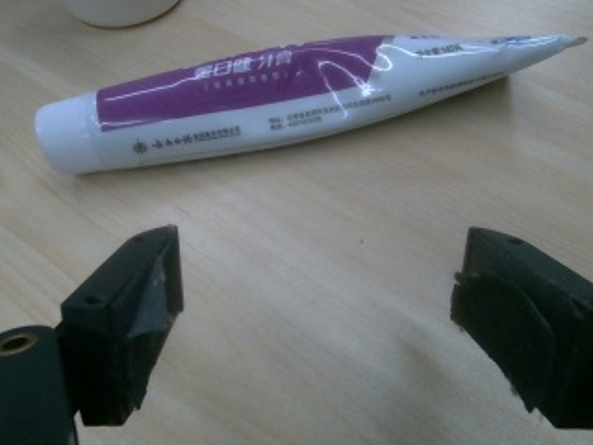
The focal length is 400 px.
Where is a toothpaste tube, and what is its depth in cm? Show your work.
Pixel: (280, 88)
Opposite edges: (40, 144), (583, 35)
Size in pixels = √((583 - 40)² + (144 - 35)²) = 554 px
Physical size ≈ 20.0 cm
Distance = focal length · physical size / size in pixels = 400 · 20.0 / 554 = 14.4 cm
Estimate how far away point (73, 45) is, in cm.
21.0
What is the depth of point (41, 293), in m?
0.138
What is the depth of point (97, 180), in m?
0.162
